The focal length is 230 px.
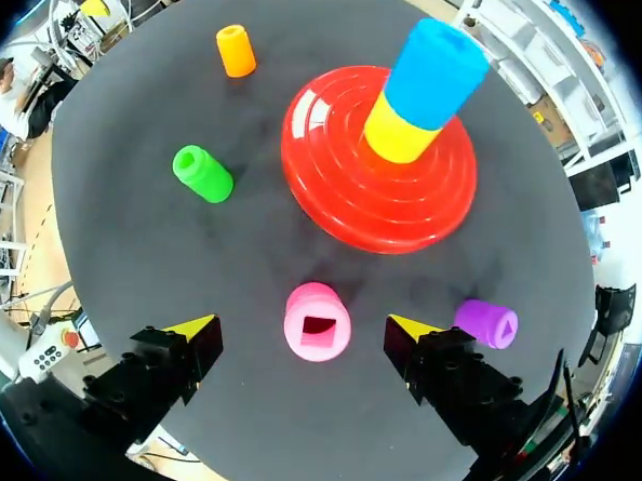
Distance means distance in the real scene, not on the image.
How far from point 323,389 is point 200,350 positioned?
4.61 inches

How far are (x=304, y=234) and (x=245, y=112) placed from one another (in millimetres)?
122

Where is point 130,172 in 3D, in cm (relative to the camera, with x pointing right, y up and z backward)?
(-19.2, 6.9, -16.3)

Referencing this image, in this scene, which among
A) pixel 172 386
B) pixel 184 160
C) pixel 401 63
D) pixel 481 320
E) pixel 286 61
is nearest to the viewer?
pixel 172 386

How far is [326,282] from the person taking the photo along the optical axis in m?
0.162

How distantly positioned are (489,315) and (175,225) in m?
0.260

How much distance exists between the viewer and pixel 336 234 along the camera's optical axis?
160 mm

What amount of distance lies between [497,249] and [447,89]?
0.166m

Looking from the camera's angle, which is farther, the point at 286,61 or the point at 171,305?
the point at 286,61

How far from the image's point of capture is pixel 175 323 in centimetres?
15.3

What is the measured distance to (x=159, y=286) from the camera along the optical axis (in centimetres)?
15.6

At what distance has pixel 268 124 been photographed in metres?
0.173

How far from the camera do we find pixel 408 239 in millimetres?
145

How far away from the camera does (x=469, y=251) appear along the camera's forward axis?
0.170 m

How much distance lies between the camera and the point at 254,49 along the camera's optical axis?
0.599 ft

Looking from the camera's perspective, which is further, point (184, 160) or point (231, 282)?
point (231, 282)

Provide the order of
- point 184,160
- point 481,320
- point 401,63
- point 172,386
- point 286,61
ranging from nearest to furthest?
1. point 172,386
2. point 401,63
3. point 184,160
4. point 481,320
5. point 286,61

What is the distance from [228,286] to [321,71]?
21.5 cm

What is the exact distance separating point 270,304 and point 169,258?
9.4 centimetres

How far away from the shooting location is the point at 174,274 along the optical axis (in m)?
0.158

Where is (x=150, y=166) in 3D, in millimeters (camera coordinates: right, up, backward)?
(-161, 70, -165)

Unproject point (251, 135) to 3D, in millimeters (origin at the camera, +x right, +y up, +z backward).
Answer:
(-58, 88, -172)
